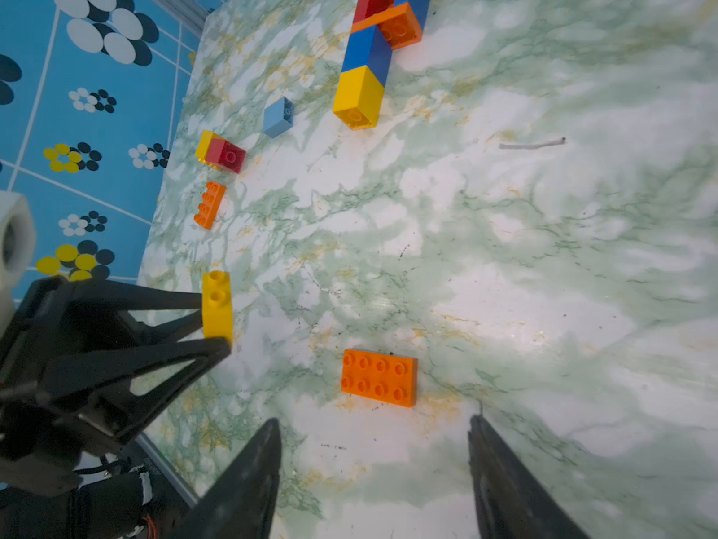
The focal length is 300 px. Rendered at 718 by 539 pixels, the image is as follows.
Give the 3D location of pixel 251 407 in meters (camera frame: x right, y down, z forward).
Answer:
(-0.111, 0.132, 0.315)

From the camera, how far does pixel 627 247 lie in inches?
6.60

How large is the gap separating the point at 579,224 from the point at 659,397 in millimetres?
95

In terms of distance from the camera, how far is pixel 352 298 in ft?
0.879

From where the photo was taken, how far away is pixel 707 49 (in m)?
0.163

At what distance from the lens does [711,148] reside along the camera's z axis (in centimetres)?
15.5

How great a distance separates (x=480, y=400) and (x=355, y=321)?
0.366 feet

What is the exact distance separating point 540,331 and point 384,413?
4.85 inches

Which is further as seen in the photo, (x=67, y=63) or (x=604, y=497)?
(x=67, y=63)

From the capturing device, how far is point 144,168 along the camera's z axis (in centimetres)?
61.5

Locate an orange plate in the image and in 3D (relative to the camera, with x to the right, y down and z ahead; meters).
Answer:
(379, 378), at (0.016, 0.077, 0.228)

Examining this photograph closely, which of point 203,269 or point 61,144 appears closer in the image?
point 203,269

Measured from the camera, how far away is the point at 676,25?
0.567 ft

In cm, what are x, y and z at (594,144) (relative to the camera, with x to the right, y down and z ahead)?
(15.0, -7.4, 18.6)

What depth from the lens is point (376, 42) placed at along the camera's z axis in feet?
0.908

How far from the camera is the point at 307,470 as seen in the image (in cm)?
26.2

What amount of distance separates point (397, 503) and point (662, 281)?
20.8 centimetres

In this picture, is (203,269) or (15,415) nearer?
(15,415)
